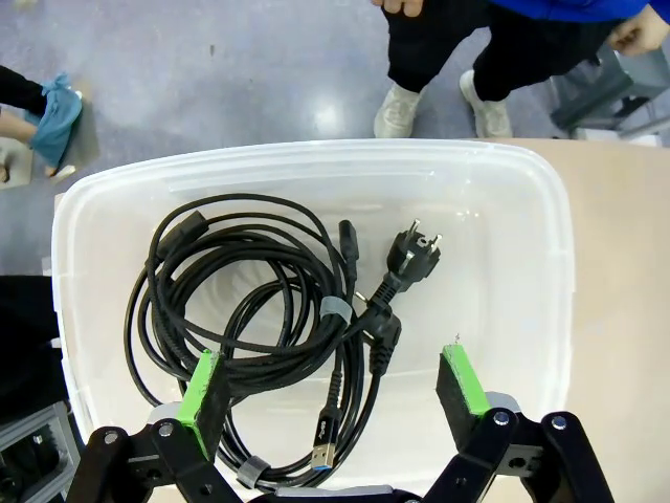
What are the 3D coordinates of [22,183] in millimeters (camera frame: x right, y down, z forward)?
(-1370, -329, 1241)

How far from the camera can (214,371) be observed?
12.9cm

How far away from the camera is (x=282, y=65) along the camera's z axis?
46.90 inches

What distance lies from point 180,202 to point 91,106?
1.388 m

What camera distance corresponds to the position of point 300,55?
46.79 inches

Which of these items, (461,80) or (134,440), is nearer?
(134,440)

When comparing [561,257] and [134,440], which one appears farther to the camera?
[561,257]

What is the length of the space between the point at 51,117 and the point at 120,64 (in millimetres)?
351

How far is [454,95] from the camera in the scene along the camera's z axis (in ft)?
3.813

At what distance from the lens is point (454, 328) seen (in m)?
0.306

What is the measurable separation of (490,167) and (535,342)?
0.120 metres

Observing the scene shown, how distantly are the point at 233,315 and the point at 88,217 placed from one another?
0.131 metres

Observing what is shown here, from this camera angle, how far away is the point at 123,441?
88 millimetres

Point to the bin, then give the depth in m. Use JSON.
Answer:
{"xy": [313, 155], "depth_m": 0.205}

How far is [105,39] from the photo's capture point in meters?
1.209

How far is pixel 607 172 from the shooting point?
0.304 meters

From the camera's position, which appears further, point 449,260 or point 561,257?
point 449,260

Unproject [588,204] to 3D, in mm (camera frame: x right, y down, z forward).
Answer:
(245, -52, 306)
